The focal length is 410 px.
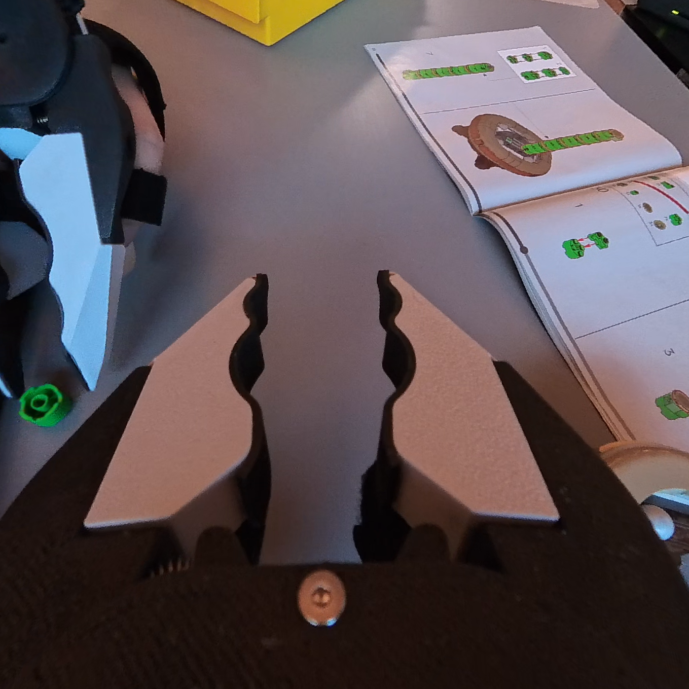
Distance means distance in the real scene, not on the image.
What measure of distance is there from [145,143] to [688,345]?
295mm

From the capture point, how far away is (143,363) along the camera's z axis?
0.194 m

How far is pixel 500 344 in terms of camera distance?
0.220 m

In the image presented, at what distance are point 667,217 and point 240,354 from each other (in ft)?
0.932

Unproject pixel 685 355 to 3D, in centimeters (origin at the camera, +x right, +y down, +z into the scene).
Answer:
(18.3, 0.4, 22.9)

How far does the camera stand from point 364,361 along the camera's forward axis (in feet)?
0.679

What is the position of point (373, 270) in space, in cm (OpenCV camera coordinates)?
(1.6, -4.4, 23.1)

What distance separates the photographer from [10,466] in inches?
6.61

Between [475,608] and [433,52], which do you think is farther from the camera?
[433,52]

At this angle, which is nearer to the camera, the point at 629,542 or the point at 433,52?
the point at 629,542

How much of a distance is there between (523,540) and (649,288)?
240 mm

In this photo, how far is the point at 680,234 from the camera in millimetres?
253

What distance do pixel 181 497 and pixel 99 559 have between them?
0.042ft

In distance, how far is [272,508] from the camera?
17.5 cm

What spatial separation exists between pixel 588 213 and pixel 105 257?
26.2 centimetres

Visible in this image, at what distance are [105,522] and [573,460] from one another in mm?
77

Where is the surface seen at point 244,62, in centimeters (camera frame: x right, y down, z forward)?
(-7.9, -22.2, 30.0)

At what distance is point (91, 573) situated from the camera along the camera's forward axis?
0.058 m

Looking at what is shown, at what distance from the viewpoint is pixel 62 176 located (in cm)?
14.1

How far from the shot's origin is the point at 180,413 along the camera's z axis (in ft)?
0.266
